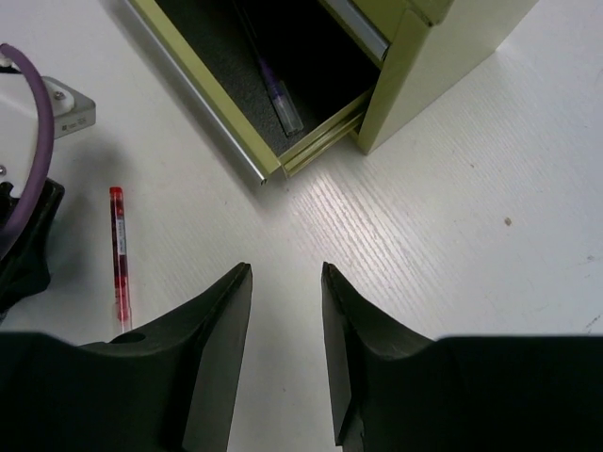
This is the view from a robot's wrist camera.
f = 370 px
> The spot at pixel (88,149) is less than 50 cm from camera, true? Answer yes or no.
Yes
> The spot at pixel (216,128) is less than 50 cm from camera, true? Answer yes or no.
Yes
> The spot at pixel (232,171) is less than 70 cm from camera, true? Answer yes or no.
Yes
> The spot at pixel (346,125) is less than 51 cm from camera, true? Answer yes or no.
Yes
> The spot at pixel (380,138) is less than 19 cm from camera, true? Answer yes or no.
No
> The spot at pixel (255,235) is less than 23 cm from camera, true? Answer yes or no.
No
